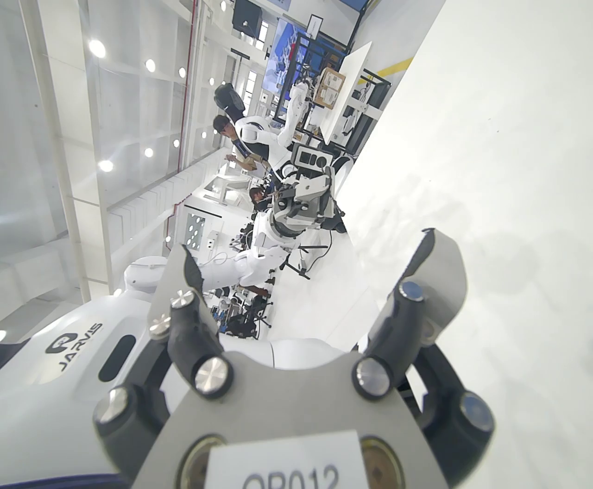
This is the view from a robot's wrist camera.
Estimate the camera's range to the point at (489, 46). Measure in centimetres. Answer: 28.1 centimetres
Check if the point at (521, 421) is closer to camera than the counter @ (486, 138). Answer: yes
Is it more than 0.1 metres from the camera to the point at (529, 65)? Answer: yes
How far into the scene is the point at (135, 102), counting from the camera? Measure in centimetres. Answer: 330.0 centimetres
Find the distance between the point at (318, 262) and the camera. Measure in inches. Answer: 93.8 inches
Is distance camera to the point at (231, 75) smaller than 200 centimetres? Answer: no
